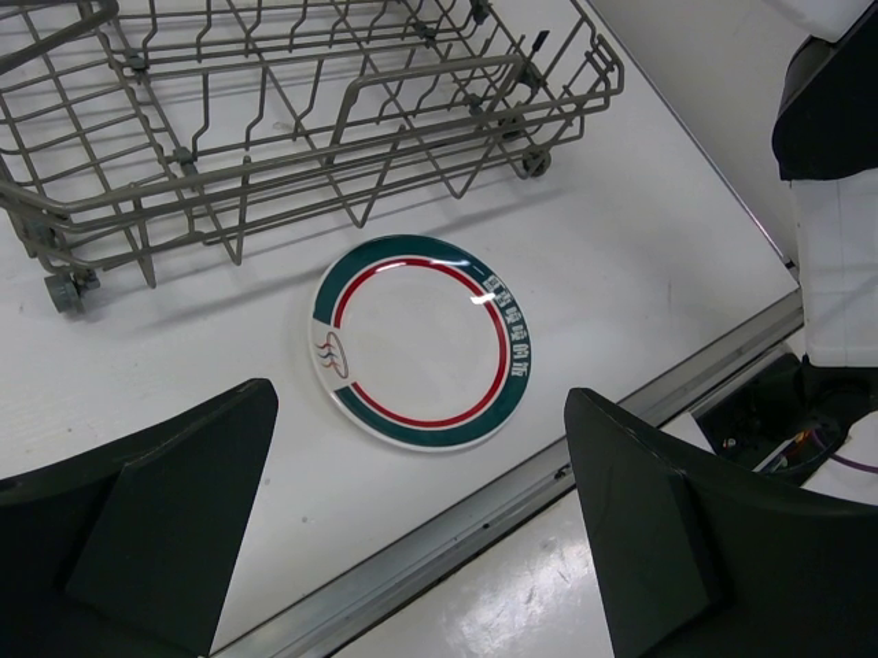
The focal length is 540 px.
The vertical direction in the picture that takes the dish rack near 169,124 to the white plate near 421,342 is down.
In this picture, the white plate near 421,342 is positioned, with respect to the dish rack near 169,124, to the right.
